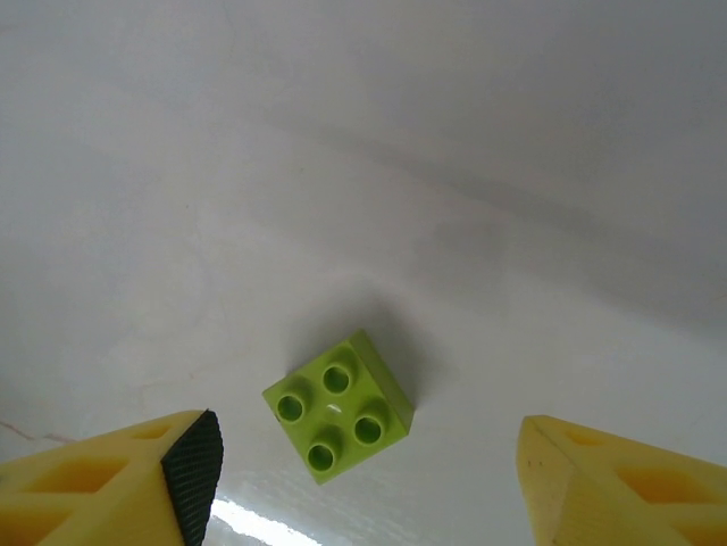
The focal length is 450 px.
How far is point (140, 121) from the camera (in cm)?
15.7
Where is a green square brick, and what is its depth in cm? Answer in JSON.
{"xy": [342, 408], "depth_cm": 12.6}
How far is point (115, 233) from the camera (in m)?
0.160
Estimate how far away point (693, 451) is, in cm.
12.4
